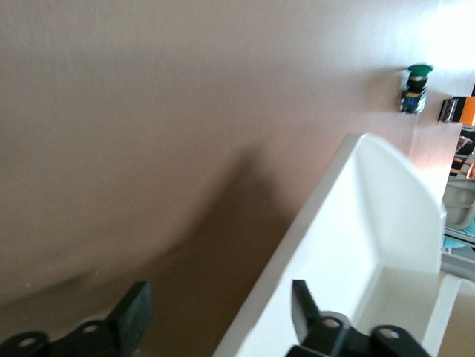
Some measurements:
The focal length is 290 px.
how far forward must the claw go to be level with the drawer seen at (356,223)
10.3 cm.

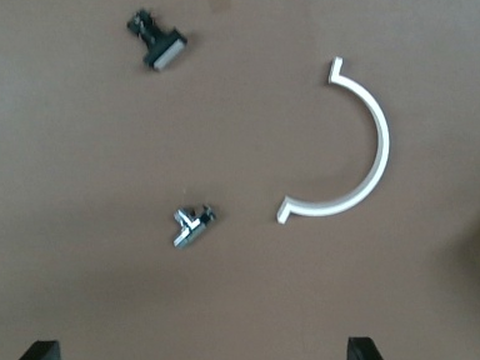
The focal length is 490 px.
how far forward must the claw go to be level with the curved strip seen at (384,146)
38.2 cm.

